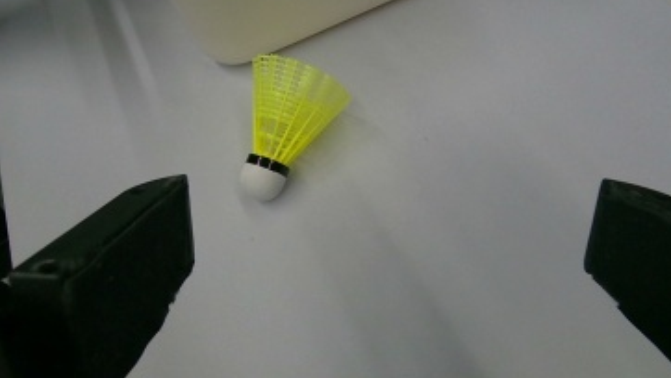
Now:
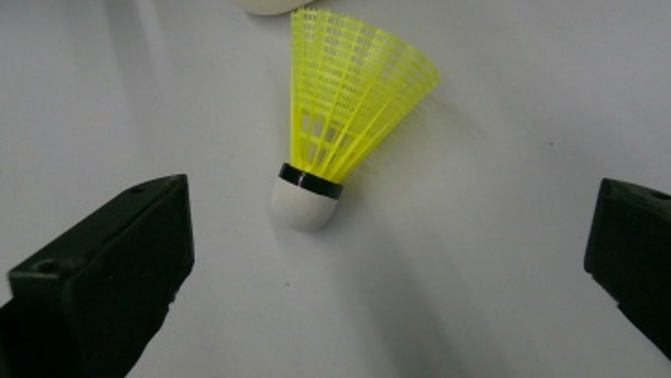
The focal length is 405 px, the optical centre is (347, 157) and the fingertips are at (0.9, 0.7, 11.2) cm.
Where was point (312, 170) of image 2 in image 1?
[268, 155]
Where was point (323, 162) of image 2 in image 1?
[275, 149]
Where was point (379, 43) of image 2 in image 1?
[307, 73]
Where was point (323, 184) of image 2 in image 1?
[276, 164]
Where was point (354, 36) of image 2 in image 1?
[292, 69]
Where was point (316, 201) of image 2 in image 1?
[271, 176]
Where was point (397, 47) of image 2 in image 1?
[319, 75]
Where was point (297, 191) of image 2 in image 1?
[258, 169]
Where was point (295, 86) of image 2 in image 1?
[256, 103]
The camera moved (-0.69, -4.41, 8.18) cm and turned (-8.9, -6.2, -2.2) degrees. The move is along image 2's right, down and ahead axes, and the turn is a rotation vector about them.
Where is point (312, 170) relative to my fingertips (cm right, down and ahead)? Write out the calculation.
In image 1: (268, 155)
Lens distortion: small
Without the rotation = (268, 155) rotated by (8.9, 6.2, 2.2) degrees = (313, 90)
Disparity in y = 90 − 170 = -80 px
Pixels from centre = 90 − 157 = -67 px
Depth = (focal length × move down − pixels from centre × move ahead) ÷ disparity = (405 × (-4.41) − (-67) × 8.18) ÷ (-80) = (-1786.05 − (-548.06)) ÷ (-80) = -1237.99 ÷ (-80) = 15.5 cm
Right of the camera = (x − centre x) × depth ÷ focal length = (312 − 347) × 15.5 ÷ 405 = -1.3 cm
Down from the camera = (y − centre y) × depth ÷ focal length = (170 − 157) × 15.5 ÷ 405 = 0.5 cm
From the fingertips = (right, down, depth) − fingertips = (-1.3, 0.5, 15.5) − (0.9, 0.7, 11.2) = (-2.2, -0.2, 4.3) cm
If I closed now, would that point be between the fingertips? no
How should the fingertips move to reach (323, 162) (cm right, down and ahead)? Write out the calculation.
In image 1: (275, 149)
Lens distortion: small
Without the rotation = (275, 149) rotated by (8.9, 6.2, 2.2) degrees = (320, 84)
Disparity in y = 84 − 162 = -78 px
Pixels from centre = 84 − 157 = -73 px
Depth = (focal length × move down − pixels from centre × move ahead) ÷ disparity = (405 × (-4.41) − (-73) × 8.18) ÷ (-78) = (-1786.05 − (-597.14)) ÷ (-78) = -1188.91 ÷ (-78) = 15.2 cm
Right of the camera = (x − centre x) × depth ÷ focal length = (323 − 347) × 15.2 ÷ 405 = -0.9 cm
Down from the camera = (y − centre y) × depth ÷ focal length = (162 − 157) × 15.2 ÷ 405 = 0.2 cm
From the fingertips = (right, down, depth) − fingertips = (-0.9, 0.2, 15.2) − (0.9, 0.7, 11.2) = (-1.8, -0.5, 4.0) cm
If I closed now, would that point be between the fingertips? no
